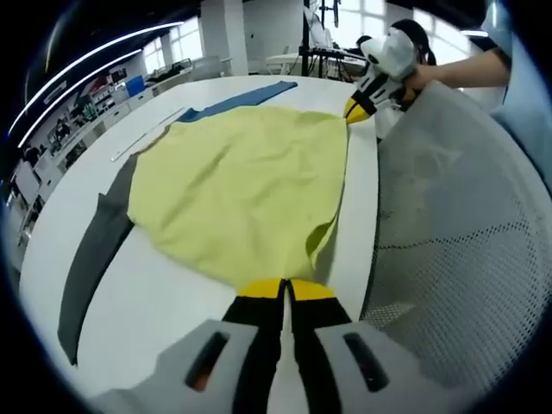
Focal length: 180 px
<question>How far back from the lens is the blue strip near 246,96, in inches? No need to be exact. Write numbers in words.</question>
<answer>Eighteen inches.</answer>
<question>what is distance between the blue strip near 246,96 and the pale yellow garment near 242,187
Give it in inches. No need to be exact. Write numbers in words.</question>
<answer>Fifteen inches.</answer>
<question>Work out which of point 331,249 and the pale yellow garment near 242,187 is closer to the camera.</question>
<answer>Point 331,249.</answer>
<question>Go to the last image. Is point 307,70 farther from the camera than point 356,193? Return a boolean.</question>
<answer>True</answer>
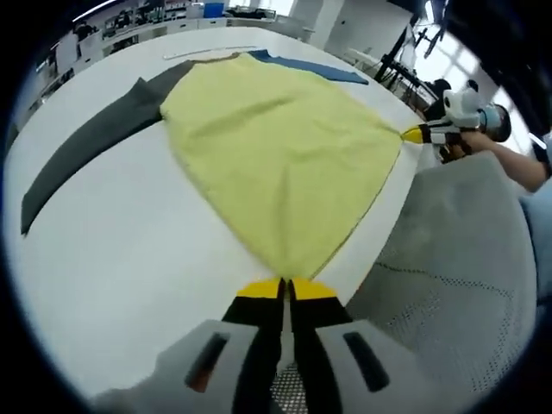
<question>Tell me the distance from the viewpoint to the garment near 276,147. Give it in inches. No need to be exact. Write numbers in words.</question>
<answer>Seven inches.</answer>
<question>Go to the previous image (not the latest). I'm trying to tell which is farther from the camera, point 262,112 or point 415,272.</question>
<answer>Point 262,112.</answer>
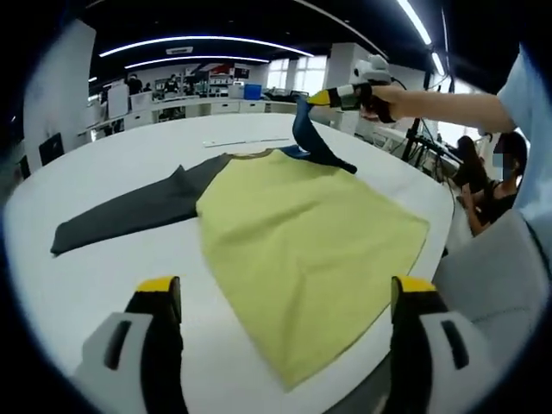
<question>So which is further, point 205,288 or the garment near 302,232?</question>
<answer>The garment near 302,232.</answer>
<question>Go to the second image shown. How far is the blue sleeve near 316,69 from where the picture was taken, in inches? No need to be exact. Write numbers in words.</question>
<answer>Sixteen inches.</answer>
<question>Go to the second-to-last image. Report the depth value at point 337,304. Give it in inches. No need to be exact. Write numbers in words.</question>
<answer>Three inches.</answer>
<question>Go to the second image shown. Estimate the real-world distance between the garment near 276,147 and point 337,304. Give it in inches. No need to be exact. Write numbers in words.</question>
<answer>Six inches.</answer>
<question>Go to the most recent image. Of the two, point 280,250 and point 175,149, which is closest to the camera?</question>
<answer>Point 280,250.</answer>
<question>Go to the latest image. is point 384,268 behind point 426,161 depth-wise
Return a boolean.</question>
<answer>False</answer>
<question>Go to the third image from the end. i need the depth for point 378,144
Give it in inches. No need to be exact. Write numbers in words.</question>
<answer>Eleven inches.</answer>
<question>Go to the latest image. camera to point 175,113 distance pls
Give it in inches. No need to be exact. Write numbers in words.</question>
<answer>One hundred forty-three inches.</answer>
